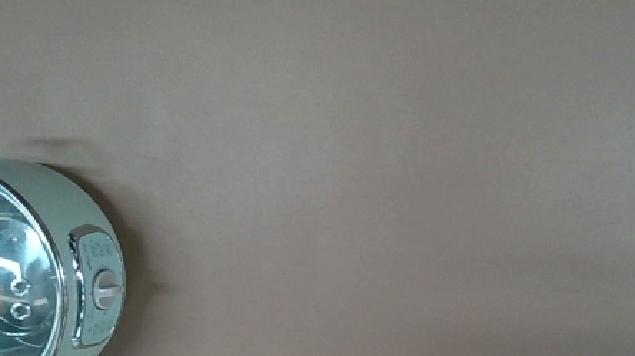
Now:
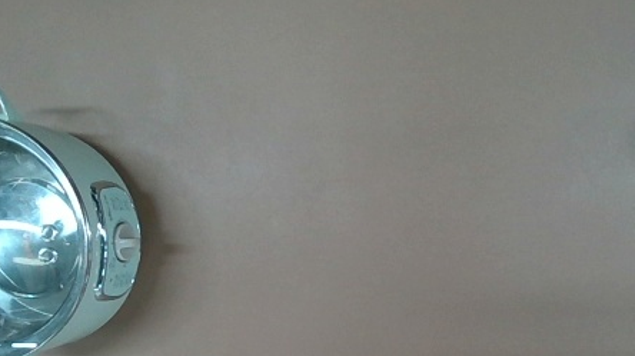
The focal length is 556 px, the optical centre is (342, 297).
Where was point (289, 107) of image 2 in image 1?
[283, 147]
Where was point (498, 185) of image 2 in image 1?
[500, 237]
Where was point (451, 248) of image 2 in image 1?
[447, 300]
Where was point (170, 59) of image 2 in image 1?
[160, 91]
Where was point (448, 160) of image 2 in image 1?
[448, 209]
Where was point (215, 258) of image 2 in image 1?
[202, 299]
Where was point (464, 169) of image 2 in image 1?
[465, 219]
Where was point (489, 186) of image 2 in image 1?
[491, 238]
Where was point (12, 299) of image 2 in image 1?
out of view
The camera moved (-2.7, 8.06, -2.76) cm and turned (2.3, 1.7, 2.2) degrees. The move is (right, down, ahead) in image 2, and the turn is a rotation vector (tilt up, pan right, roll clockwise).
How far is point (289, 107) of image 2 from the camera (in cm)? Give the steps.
Match in image 1: (283, 147)
Lens distortion: small
With the camera's turn undone = (283, 147) rotated by (-2.3, -1.7, -2.2) degrees = (262, 173)
Shift in y = 173 − 107 = 66 px
Pixels from centre = 173 − 297 = -124 px
Depth = (focal length × move down − pixels from centre × move ahead) / shift = (556 × 8.06 − (-124) × (-2.76)) / 66 = (4481.36 − 342.24) / 66 = 4139.12 / 66 = 62.7 cm
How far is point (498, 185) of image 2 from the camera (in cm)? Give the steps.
Match in image 1: (500, 237)
Lens distortion: small
With the camera's turn undone = (500, 237) rotated by (-2.3, -1.7, -2.2) degrees = (480, 254)
Shift in y = 254 − 185 = 69 px
Pixels from centre = 254 − 297 = -43 px
Depth = (focal length × move down − pixels from centre × move ahead) / shift = (556 × 8.06 − (-43) × (-2.76)) / 69 = (4481.36 − 118.68) / 69 = 4362.68 / 69 = 63.2 cm
